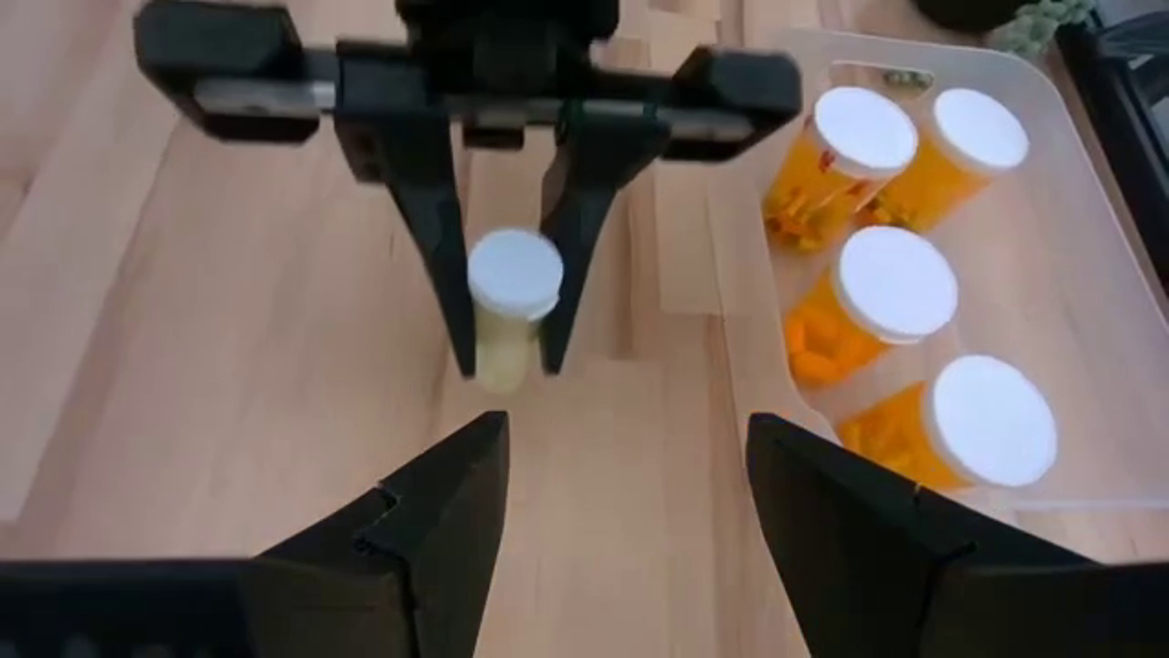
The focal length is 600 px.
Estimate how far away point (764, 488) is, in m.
0.098
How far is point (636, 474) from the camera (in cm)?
24.2
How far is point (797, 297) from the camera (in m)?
0.288
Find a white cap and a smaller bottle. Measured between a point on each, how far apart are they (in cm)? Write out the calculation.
White cap: at (989, 412), depth ≈ 19.6 cm
Smaller bottle: at (514, 264), depth ≈ 15.6 cm
Offset in the image plane ≈ 16.0 cm
Depth offset = 19.6 - 15.6 = 4.0 cm
Total distance = sqrt(offset in the image plane^2 + depth offset^2) = sqrt(16.0^2 + 4.0^2) = 16.5 cm
